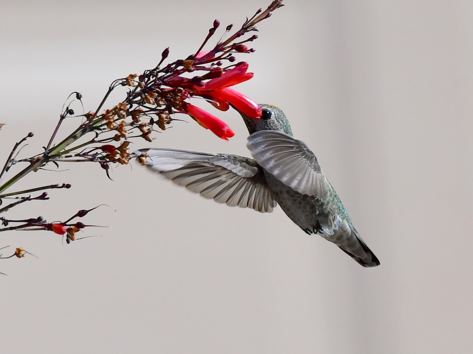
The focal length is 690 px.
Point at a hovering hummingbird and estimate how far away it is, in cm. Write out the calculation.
Position in the image: (267, 182)
Edges: (135, 151), (377, 259)
Size in pixels = sqrt((377 - 135)^2 + (259 - 151)^2) = 265 px
Real size ≈ 11.6 cm
Distance from the camera = focal length * real size / size in pixels = 690 * 11.6 / 265 = 30.2 cm
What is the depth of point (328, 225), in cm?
31.7
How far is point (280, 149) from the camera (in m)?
0.261
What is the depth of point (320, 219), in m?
0.312
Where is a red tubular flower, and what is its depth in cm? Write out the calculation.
Position in the image: (216, 96)
Edges: (165, 83), (260, 107)
Size in pixels = sqrt((260 - 165)^2 + (107 - 83)^2) = 98 px
Real size ≈ 3.6 cm
Distance from the camera = focal length * real size / size in pixels = 690 * 3.6 / 98 = 25.3 cm
